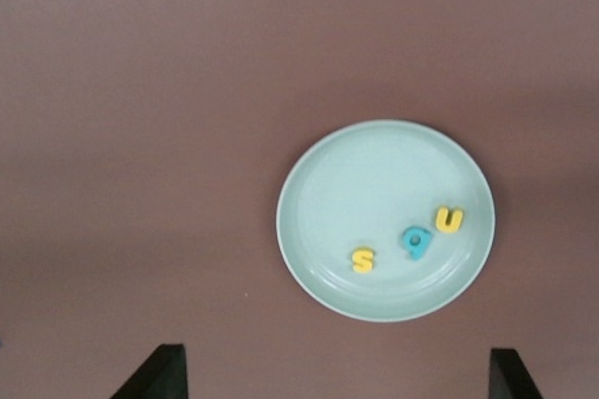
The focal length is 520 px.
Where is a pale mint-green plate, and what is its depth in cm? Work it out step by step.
Position in the image: (375, 181)
Endpoints: (276, 220), (493, 220)
Span in pixels = 493 − 276 = 217 px
Actual span ≈ 19.7 cm
Distance from the camera = focal length × actual span / span in pixels = 520 × 19.7 / 217 = 47.2 cm
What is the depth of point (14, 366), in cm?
53.7
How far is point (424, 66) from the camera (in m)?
0.449
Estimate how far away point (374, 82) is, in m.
0.453
